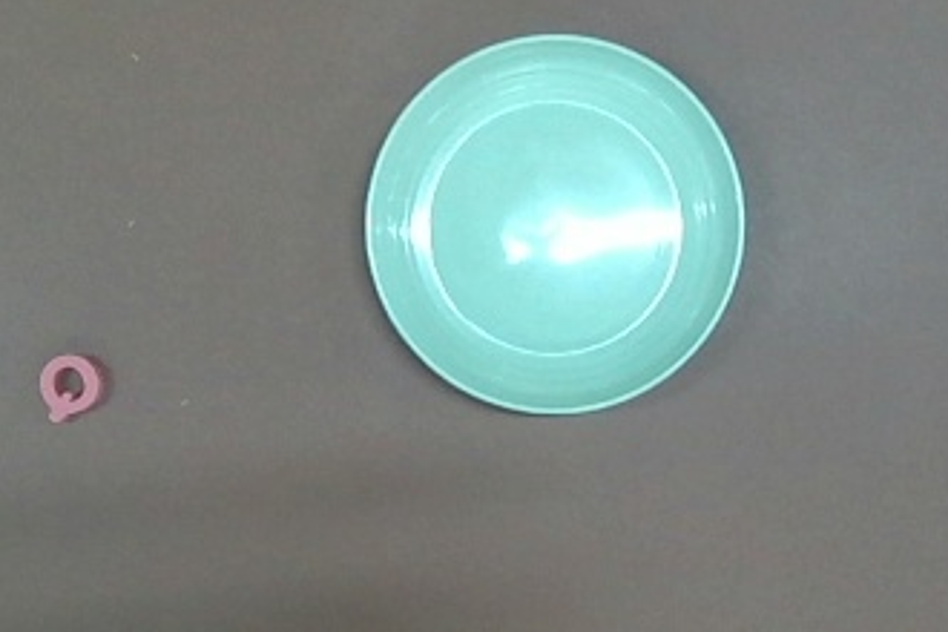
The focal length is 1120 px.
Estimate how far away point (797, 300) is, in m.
0.603
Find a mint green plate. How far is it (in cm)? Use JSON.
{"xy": [555, 211], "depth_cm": 59.9}
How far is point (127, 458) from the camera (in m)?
0.613
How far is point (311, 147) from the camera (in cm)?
60.6
